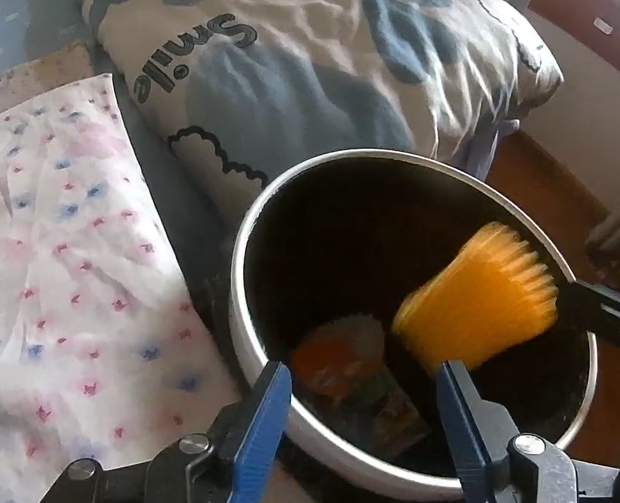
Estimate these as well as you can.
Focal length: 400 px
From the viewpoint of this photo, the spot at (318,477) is 14 cm away.
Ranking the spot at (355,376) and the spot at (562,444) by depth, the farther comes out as the spot at (355,376).
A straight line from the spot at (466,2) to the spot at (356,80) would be 26 cm long.
